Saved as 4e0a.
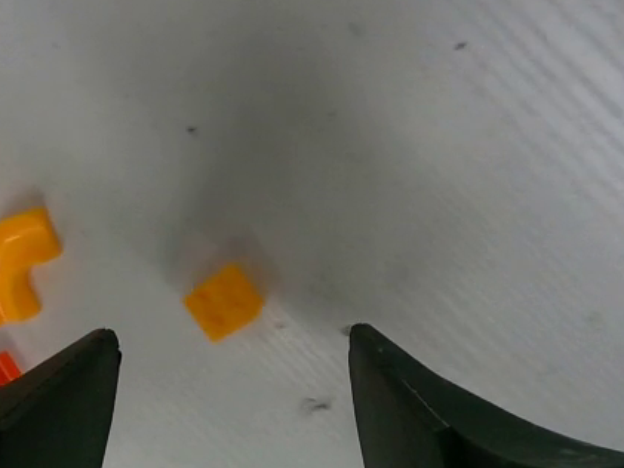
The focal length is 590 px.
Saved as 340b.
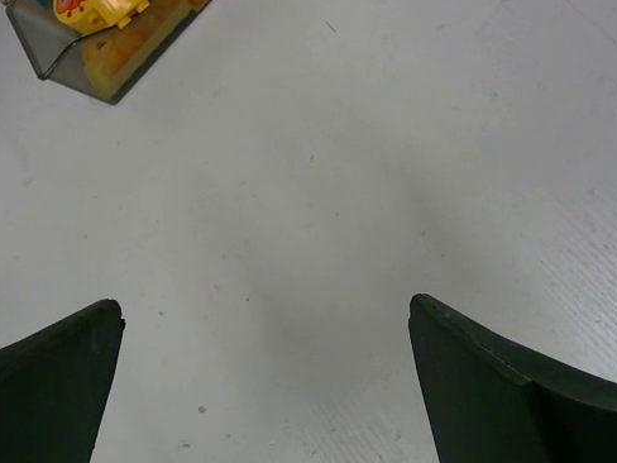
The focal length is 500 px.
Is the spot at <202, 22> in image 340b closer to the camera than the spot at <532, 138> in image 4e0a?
No

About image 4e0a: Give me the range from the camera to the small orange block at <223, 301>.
161 mm

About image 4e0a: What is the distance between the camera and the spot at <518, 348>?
159 mm

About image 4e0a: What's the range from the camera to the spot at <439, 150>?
148 mm

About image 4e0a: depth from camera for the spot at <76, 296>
175 mm

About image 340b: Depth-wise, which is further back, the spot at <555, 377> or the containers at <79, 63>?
The containers at <79, 63>

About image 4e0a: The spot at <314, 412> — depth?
173 mm

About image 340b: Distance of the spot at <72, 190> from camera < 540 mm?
Yes

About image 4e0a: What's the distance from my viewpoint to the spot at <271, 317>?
167 mm

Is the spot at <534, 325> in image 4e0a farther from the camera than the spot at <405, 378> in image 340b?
No

